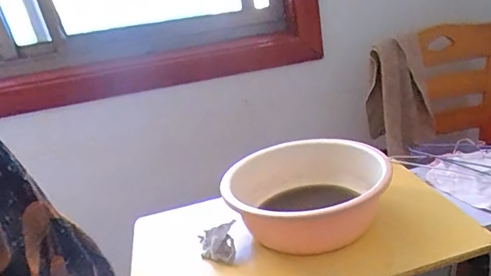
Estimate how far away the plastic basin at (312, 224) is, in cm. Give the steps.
Edges: (220, 194), (392, 172)
Real span ≈ 31.9 cm
Span in the image = √((392 - 220)² + (194 - 172)²) = 173 px
Focal length ≈ 440 px
Distance from the camera = focal length · real span / span in the image = 440 · 31.9 / 173 = 81.1 cm
